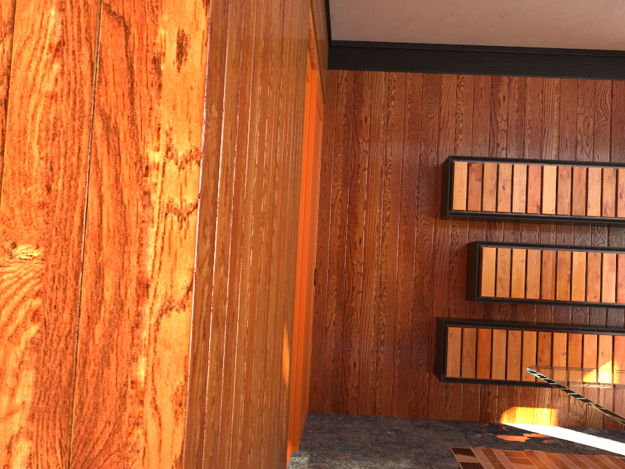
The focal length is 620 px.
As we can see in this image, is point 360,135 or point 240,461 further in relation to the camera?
point 360,135

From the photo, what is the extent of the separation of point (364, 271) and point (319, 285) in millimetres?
322

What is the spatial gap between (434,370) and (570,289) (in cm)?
102

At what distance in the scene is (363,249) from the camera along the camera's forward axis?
168 inches

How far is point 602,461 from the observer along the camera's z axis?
3.33m

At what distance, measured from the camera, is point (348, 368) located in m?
4.21

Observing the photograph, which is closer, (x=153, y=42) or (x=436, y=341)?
(x=153, y=42)

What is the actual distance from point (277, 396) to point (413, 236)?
2466 millimetres

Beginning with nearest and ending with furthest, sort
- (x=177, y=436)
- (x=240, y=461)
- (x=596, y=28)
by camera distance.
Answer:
(x=177, y=436) → (x=240, y=461) → (x=596, y=28)

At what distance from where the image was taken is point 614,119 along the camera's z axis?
4212 mm

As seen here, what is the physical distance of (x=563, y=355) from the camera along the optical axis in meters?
3.83

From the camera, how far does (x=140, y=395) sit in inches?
32.5

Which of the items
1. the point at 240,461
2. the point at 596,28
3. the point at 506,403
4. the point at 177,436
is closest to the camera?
the point at 177,436

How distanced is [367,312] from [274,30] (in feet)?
9.67

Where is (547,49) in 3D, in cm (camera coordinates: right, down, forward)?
(163, -128, 425)

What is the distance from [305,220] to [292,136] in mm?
1318

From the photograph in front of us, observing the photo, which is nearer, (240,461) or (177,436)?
(177,436)

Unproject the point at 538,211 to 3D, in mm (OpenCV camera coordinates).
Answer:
(1432, -148, 3890)

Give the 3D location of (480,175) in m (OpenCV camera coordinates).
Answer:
(1.07, -0.38, 3.93)

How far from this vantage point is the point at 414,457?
10.7ft

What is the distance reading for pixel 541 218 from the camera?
3907mm

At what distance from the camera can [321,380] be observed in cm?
422

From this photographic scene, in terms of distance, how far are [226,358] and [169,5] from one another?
0.58 metres
